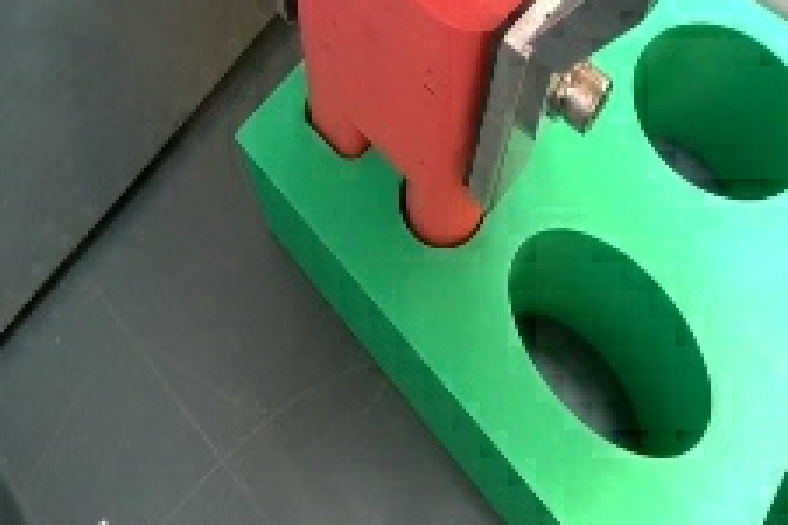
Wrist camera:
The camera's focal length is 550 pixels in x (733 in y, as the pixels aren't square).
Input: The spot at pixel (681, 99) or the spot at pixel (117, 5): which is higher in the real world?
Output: It's the spot at pixel (117, 5).
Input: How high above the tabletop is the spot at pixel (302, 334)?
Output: It's 0.0 cm up.
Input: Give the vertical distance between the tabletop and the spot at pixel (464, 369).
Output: It's 4.9 cm up.
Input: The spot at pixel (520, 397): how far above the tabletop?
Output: Its height is 4.9 cm.
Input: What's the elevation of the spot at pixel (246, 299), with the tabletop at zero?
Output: It's 0.0 cm up.
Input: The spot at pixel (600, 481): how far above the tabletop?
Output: Its height is 4.8 cm.
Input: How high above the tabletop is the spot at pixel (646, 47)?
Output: It's 4.9 cm up.
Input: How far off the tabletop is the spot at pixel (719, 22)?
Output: Its height is 5.0 cm.
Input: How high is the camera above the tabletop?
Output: The camera is at 19.2 cm.
